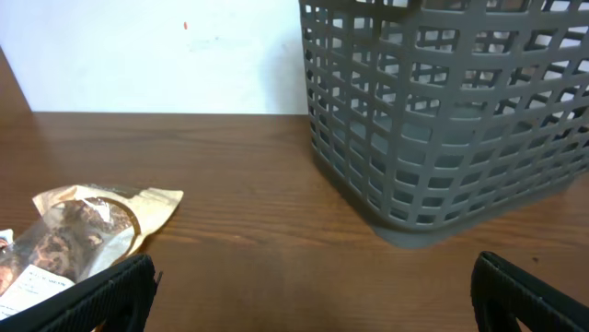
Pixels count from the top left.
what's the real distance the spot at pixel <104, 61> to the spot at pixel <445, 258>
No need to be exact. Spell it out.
sixty-five centimetres

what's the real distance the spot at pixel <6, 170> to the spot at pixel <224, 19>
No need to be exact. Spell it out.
forty-one centimetres

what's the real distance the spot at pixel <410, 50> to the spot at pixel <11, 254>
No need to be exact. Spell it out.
thirty-five centimetres

